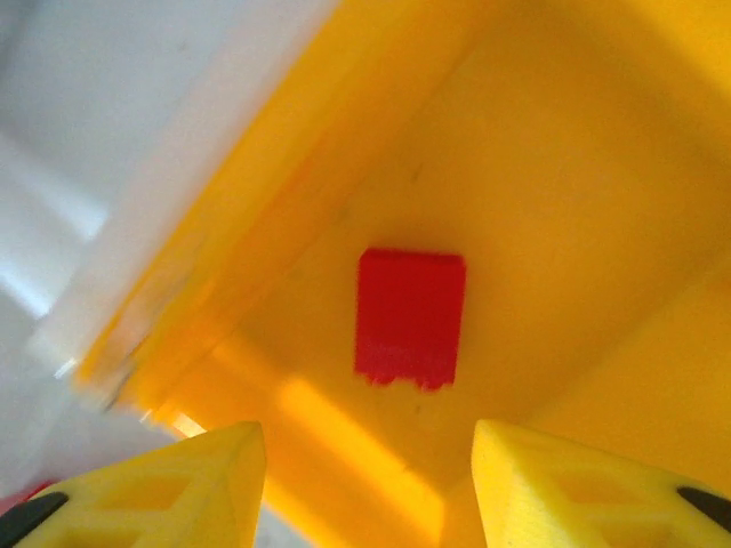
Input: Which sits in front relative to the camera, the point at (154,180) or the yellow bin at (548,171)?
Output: yellow bin at (548,171)
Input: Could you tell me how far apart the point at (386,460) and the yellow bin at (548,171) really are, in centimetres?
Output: 11.4
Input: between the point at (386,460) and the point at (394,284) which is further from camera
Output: point at (386,460)
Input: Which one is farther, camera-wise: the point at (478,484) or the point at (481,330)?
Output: point at (481,330)
